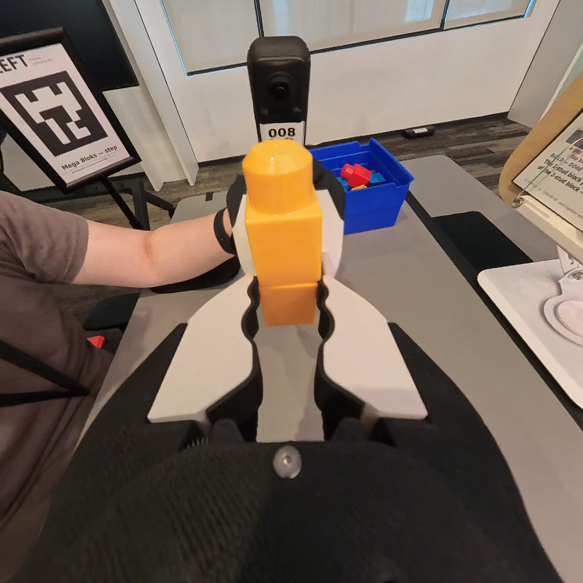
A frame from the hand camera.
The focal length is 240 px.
Q: Taking depth into account, what's the distance between the point at x=76, y=326 and the point at x=168, y=46? [inches]
A: About 105.6 inches.
Q: Taking depth into account, what's the distance between the point at x=431, y=178 and the point at x=2, y=54? [inches]
A: About 40.0 inches.
Q: Taking depth into account, what's the distance between the point at x=382, y=49 and the point at x=325, y=225? [inches]
A: About 116.6 inches.
Q: please estimate depth for the point at x=550, y=7
[inches]
A: About 80.3 inches.
Q: Find the depth of the point at x=325, y=225. [inches]
A: About 7.2 inches.
Q: distance camera the point at x=431, y=178
[inches]
A: About 23.9 inches.
Q: what depth is the point at x=76, y=326 at
[inches]
A: About 16.1 inches.
Q: For my depth test, please say which of the point at x=2, y=54 and the point at x=168, y=46 is the farther object.
A: The point at x=168, y=46.
